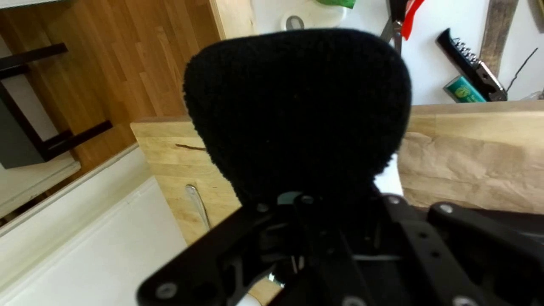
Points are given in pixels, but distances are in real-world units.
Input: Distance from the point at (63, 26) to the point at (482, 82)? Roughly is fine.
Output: 215 cm
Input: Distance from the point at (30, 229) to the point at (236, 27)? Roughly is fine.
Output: 155 cm
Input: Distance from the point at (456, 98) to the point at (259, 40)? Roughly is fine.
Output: 43 cm
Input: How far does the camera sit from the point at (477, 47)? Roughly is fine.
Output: 40 cm
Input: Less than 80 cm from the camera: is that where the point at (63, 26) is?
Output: No
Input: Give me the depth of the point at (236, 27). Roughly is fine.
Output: 46 cm
